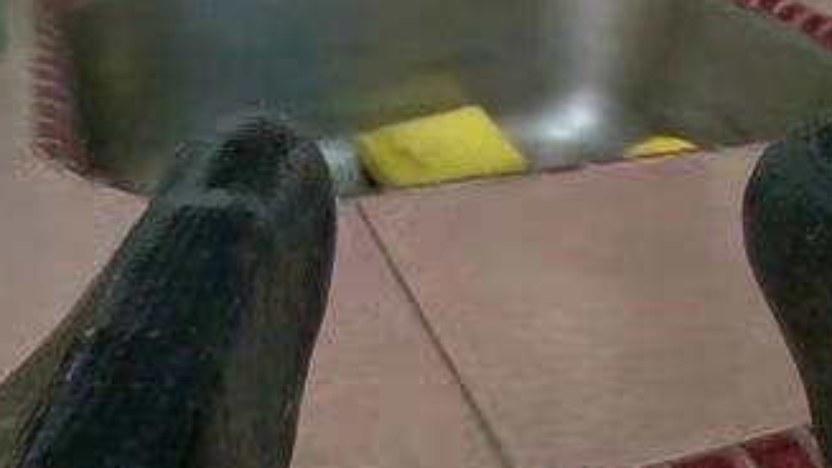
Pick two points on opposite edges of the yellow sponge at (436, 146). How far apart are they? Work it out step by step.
Real span ≈ 9.9 cm
Endpoints: (360, 156), (507, 137)
Span in pixels = √((507 − 360)² + (156 − 137)²) = 148 px
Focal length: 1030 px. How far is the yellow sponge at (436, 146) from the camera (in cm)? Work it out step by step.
Distance from the camera = focal length × real span ÷ span in pixels = 1030 × 9.9 ÷ 148 = 68.9 cm
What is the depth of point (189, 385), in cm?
6.3
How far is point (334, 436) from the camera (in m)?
0.239
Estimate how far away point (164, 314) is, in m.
0.067
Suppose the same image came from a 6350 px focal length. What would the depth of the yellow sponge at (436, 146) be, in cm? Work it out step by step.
Distance from the camera = focal length × real span ÷ span in pixels = 6350 × 9.9 ÷ 148 = 424.8 cm
